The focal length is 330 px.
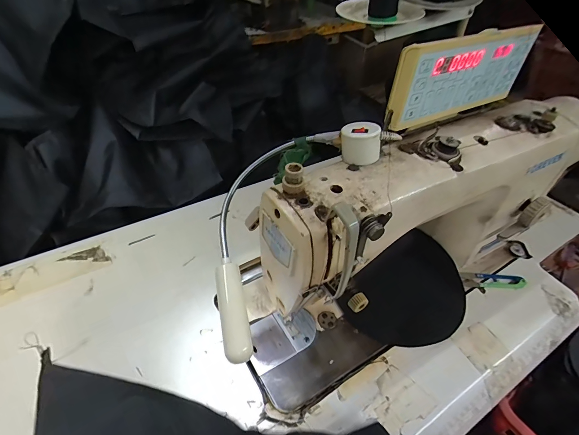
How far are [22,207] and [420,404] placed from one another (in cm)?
67.0

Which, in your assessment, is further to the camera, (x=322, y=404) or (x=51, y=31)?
(x=51, y=31)

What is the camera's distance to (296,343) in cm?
42.7

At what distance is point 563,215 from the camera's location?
0.604 meters

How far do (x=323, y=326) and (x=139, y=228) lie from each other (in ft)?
1.143

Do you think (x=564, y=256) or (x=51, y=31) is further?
(x=564, y=256)

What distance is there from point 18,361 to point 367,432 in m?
0.393

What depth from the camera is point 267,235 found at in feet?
1.036

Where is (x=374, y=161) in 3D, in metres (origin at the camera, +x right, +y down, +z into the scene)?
(0.086, -0.057, 0.335)

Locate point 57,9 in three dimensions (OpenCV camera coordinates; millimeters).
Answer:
(-347, -310, 495)

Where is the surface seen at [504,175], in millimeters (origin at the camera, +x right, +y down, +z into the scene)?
(316, -61, 485)

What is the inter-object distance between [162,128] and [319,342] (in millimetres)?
488

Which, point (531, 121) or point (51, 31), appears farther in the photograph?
point (51, 31)

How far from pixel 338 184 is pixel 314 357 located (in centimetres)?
23.5

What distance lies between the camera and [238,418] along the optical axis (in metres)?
0.361

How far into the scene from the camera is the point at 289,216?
27.3 cm

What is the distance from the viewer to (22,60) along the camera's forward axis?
0.555m

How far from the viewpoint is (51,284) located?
18.18 inches

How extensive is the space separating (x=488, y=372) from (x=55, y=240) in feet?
2.255

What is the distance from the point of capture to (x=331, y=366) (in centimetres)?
40.8

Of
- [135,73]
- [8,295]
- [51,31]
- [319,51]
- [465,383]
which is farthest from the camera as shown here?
[319,51]

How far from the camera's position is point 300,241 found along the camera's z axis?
0.888ft

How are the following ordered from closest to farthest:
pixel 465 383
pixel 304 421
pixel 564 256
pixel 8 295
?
pixel 304 421 → pixel 465 383 → pixel 8 295 → pixel 564 256
